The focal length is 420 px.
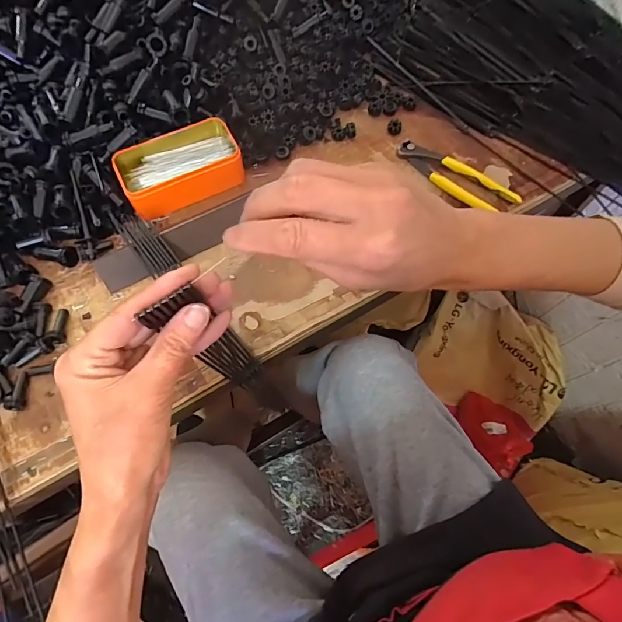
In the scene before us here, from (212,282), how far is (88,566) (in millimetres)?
169

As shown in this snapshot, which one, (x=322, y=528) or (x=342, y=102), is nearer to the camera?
(x=342, y=102)

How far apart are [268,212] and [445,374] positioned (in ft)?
3.192

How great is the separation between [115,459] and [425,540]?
1.271 ft

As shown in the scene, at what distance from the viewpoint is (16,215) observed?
46.1 cm

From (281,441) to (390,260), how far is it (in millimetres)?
974

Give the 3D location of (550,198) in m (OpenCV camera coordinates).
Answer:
(0.294, -0.138, 0.510)

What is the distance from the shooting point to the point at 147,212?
1.627ft

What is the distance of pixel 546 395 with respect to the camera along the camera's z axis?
924mm

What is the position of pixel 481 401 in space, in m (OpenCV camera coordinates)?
(0.430, 0.229, 1.051)

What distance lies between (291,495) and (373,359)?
0.705 m

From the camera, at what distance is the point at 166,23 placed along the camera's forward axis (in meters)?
0.536

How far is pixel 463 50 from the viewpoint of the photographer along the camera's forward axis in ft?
1.856

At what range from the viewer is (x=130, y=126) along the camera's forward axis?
0.479 metres

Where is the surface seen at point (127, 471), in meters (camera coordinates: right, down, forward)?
(-0.100, 0.087, 0.226)

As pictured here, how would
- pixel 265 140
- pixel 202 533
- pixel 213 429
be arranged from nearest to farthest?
pixel 202 533, pixel 265 140, pixel 213 429

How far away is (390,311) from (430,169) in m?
0.519

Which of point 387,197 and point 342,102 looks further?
point 342,102

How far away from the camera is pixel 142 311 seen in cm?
22.9

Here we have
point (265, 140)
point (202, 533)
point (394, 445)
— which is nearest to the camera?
point (202, 533)

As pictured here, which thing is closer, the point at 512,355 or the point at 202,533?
the point at 202,533

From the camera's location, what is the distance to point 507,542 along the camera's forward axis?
49.1 centimetres

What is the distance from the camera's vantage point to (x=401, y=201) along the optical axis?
204 mm
